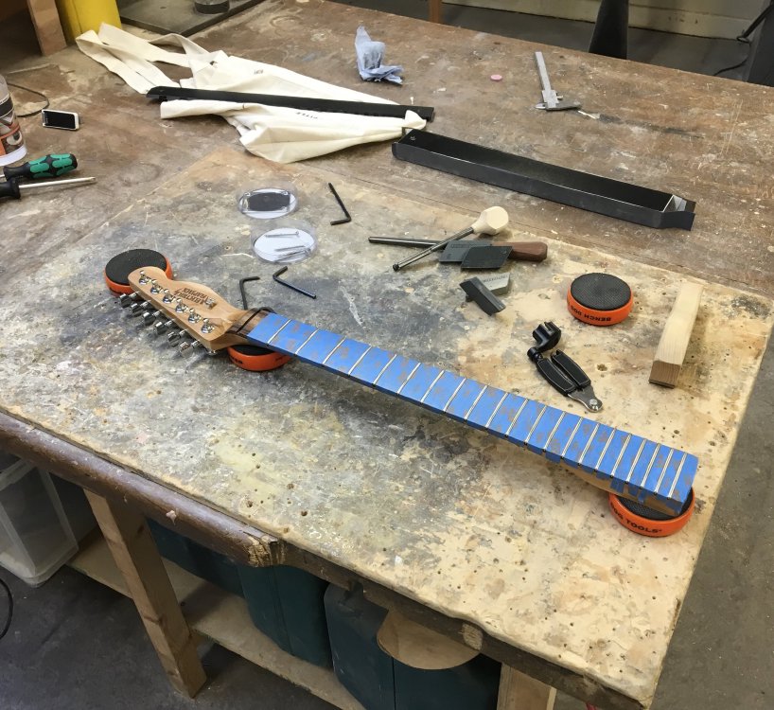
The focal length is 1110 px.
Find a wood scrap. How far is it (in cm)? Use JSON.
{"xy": [676, 336], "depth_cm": 112.0}
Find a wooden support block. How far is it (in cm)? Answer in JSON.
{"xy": [150, 591], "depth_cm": 138.6}
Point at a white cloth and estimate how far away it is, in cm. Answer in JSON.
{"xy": [252, 79], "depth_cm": 167.6}
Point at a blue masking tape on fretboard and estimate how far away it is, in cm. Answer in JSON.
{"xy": [498, 412], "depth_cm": 107.4}
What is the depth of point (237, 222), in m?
1.34
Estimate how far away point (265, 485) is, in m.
1.07
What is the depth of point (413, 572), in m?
1.01
